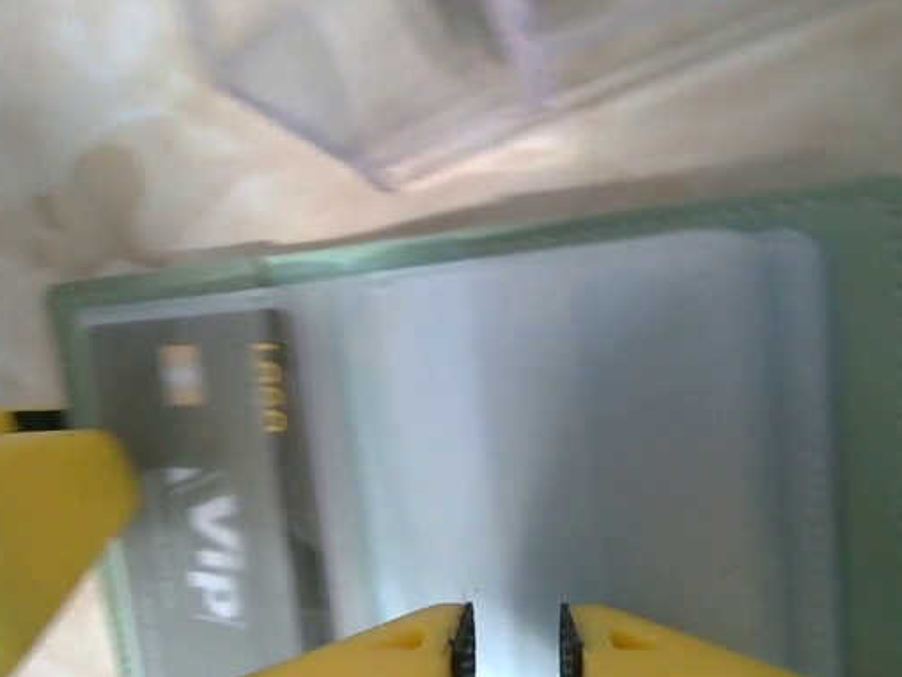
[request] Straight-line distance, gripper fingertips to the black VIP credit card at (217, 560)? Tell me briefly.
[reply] Straight-line range from the fingertips to the black VIP credit card at (217, 560): 0.069m.
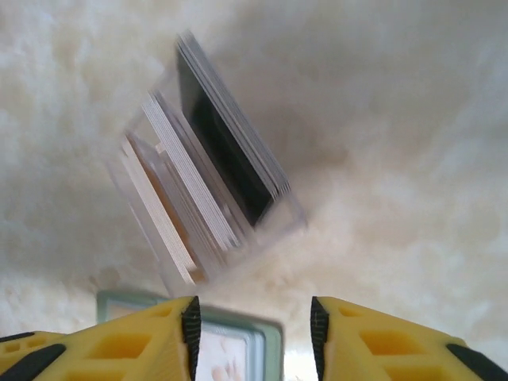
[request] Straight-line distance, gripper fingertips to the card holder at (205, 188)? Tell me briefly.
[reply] Straight-line range from the fingertips to the card holder at (205, 188): 0.067m.
